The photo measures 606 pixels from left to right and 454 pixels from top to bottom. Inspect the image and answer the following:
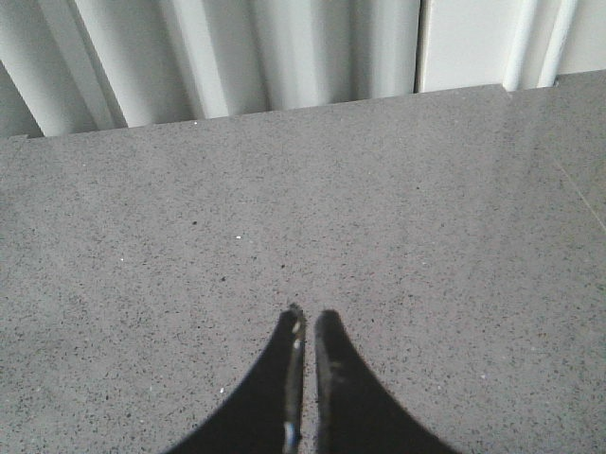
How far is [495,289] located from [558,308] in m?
0.051

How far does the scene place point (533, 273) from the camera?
1.398 feet

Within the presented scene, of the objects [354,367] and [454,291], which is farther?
[454,291]

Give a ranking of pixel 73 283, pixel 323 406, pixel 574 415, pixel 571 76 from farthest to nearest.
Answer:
pixel 571 76, pixel 73 283, pixel 574 415, pixel 323 406

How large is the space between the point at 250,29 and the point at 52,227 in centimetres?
34.5

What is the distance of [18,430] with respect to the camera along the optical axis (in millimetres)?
366

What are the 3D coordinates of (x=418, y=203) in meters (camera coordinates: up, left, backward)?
(0.014, -0.121, -0.505)

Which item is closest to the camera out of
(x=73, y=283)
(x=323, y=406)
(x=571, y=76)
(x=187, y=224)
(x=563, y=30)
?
(x=323, y=406)

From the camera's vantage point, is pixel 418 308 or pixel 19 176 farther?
pixel 19 176

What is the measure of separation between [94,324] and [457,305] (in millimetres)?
331

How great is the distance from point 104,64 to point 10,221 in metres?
0.233

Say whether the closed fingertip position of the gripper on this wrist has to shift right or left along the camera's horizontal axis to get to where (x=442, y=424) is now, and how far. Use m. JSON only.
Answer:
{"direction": "right", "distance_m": 0.099}

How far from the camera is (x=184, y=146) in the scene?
0.622 meters

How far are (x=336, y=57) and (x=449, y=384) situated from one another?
446 millimetres

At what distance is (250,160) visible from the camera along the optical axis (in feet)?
1.928

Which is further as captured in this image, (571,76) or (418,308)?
(571,76)

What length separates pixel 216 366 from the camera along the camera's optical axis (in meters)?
0.390

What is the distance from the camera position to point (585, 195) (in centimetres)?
49.0

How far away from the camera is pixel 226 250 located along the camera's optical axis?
48.3 cm

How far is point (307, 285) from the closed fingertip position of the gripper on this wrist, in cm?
32.5

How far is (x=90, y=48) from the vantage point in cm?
61.5

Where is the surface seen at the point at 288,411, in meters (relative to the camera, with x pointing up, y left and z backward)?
(-0.030, 0.003, -0.071)

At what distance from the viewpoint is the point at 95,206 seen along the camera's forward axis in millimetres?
551

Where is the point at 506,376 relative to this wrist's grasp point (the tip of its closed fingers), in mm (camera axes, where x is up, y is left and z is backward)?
(-92, -154, -244)

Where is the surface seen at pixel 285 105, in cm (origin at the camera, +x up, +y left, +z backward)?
(16.5, 3.1, -68.7)

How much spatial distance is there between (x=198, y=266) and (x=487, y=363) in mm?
280

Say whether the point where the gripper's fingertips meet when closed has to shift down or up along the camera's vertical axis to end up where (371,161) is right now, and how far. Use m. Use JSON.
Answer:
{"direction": "up", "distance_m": 0.100}
